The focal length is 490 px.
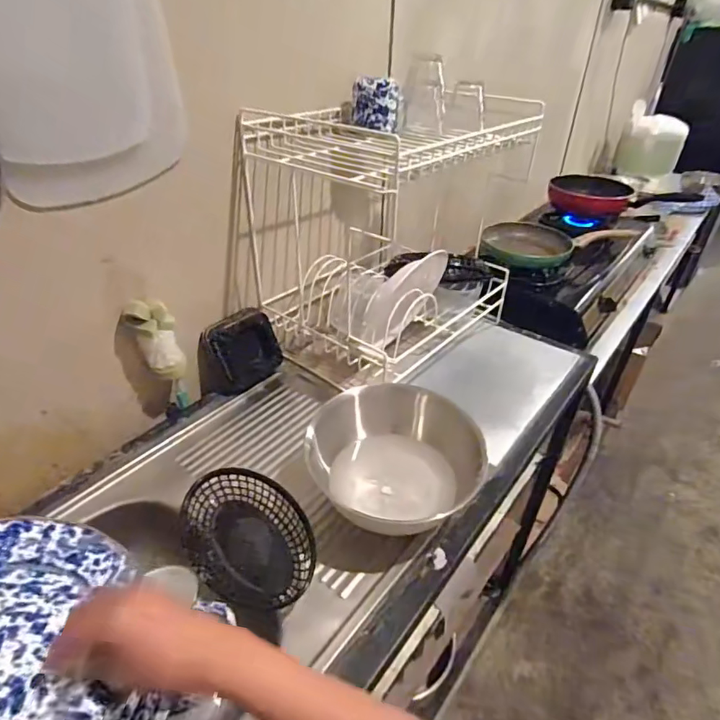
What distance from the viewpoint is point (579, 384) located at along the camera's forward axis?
0.915m

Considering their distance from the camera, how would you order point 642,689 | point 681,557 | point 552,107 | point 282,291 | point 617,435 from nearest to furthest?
point 282,291 → point 642,689 → point 681,557 → point 552,107 → point 617,435

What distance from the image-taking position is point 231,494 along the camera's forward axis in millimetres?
678

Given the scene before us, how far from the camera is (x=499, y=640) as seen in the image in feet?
4.715

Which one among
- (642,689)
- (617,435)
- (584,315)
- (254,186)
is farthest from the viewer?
(617,435)

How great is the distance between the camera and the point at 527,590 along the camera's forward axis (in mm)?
1561

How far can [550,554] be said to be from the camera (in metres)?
1.636

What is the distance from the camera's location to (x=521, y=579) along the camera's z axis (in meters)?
1.594

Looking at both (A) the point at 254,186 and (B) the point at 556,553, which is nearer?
(A) the point at 254,186

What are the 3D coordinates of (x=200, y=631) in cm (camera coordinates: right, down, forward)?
(-11.8, 20.0, 35.9)

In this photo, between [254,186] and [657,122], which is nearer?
[254,186]

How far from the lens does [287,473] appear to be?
2.376 ft

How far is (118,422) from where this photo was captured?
818 millimetres

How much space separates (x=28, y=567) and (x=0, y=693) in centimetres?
10.1

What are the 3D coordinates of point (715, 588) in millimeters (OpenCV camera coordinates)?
(1130, 728, 1544)

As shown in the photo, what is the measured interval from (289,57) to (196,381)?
62.4cm

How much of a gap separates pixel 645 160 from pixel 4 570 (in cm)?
270.5

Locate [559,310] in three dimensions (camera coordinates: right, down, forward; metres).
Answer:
(0.471, -0.118, 1.145)

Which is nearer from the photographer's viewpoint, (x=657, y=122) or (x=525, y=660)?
(x=525, y=660)

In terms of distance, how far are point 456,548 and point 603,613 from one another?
1203mm

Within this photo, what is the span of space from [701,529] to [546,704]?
0.960 m

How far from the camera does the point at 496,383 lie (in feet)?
3.563

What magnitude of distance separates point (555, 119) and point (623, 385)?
109.2cm
